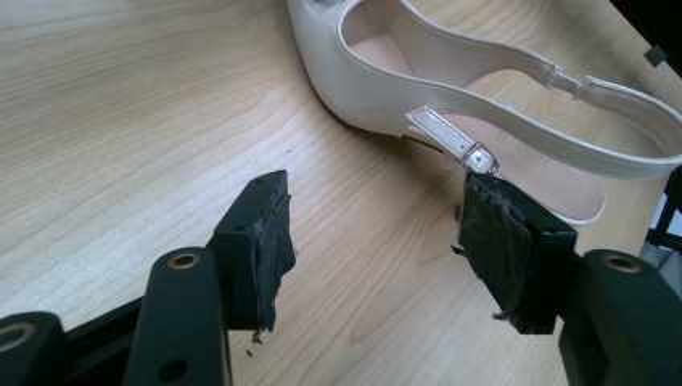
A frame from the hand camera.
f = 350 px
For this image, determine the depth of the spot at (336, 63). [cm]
The spot at (336, 63) sits about 18.8 cm away.
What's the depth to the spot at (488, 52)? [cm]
Its depth is about 18.9 cm.
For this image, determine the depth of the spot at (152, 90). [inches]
Roughly 7.0 in from the viewpoint.
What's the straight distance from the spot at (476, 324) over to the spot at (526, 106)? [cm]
I get 19.3 cm.
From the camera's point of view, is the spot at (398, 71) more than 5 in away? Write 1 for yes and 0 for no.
1
